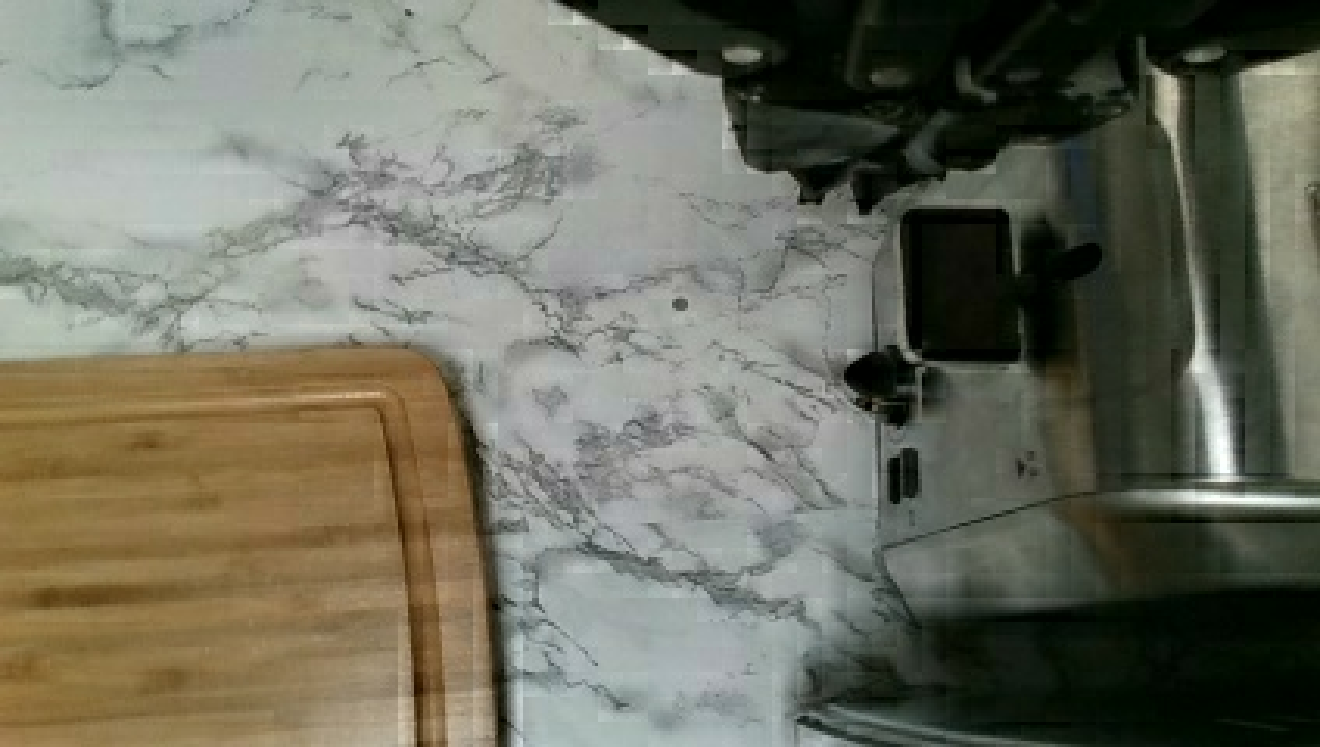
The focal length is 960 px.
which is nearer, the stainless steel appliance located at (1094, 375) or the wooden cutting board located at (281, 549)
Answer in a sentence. Comparing the stainless steel appliance located at (1094, 375) and the wooden cutting board located at (281, 549), the smaller distance from the camera belongs to the stainless steel appliance.
